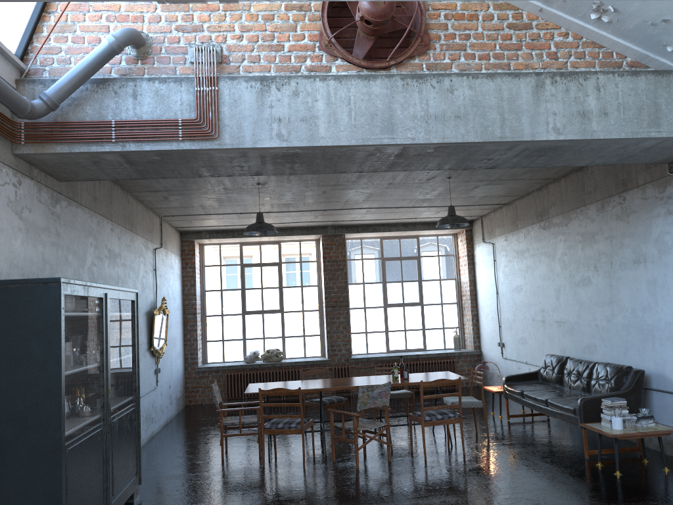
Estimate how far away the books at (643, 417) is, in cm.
669.1
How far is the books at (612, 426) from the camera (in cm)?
670.2
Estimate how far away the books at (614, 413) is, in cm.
673.5
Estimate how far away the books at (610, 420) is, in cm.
670.7
